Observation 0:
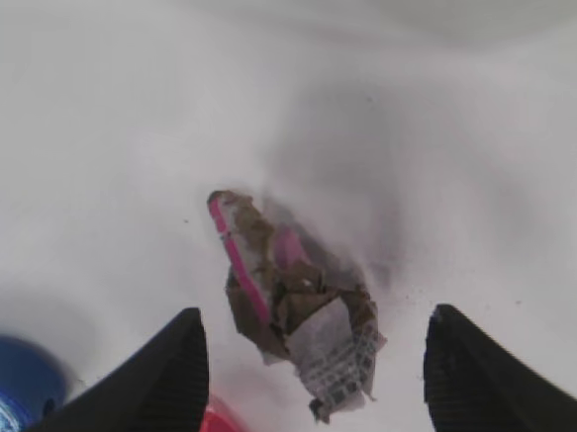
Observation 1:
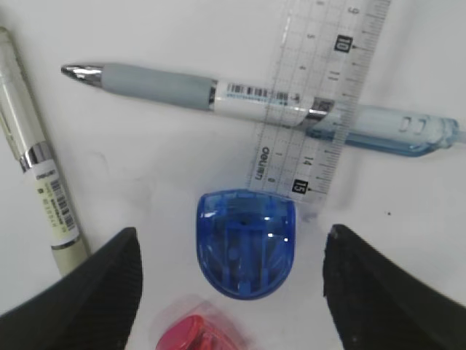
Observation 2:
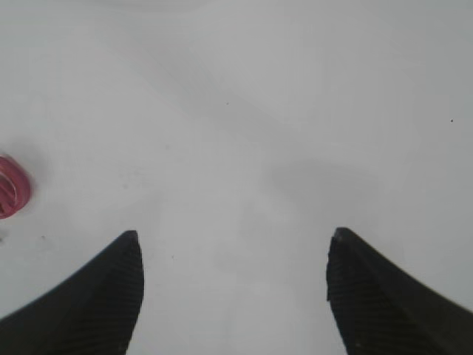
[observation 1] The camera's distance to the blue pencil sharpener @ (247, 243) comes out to 0.13 m.
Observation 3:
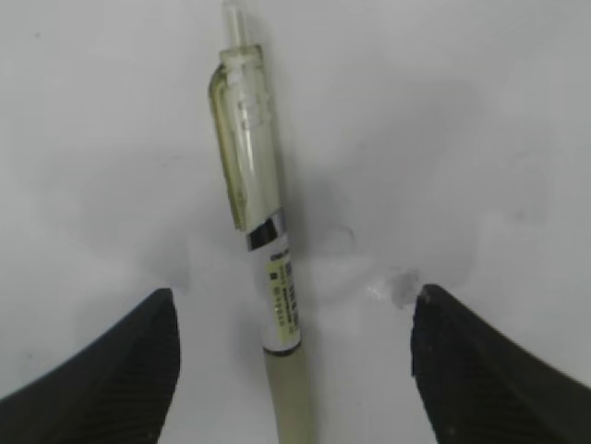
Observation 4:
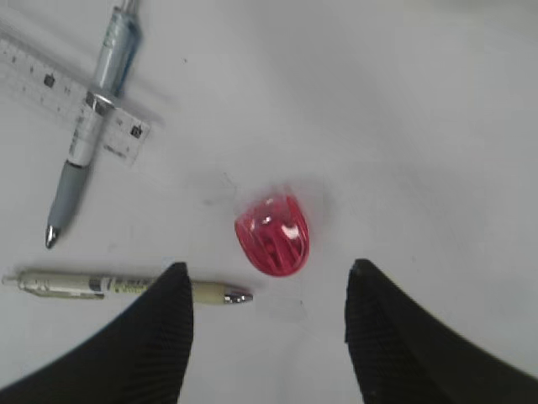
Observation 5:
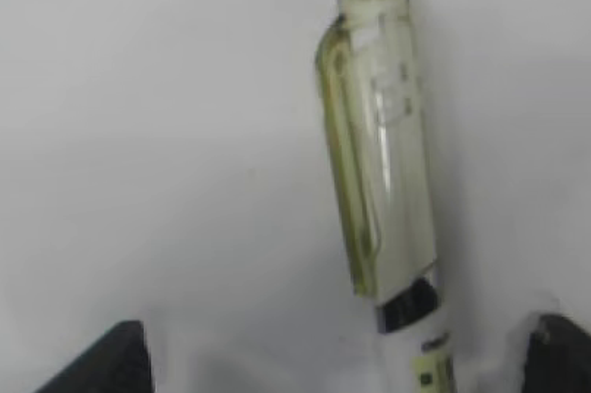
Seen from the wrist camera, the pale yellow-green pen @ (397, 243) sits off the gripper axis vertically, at 0.02 m up.
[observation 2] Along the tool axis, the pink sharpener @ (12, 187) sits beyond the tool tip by 0.13 m.
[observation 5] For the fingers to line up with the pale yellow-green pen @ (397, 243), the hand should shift 0.01 m right.
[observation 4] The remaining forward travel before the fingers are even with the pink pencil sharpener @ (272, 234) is 0.09 m.
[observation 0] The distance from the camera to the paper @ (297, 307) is 0.12 m.
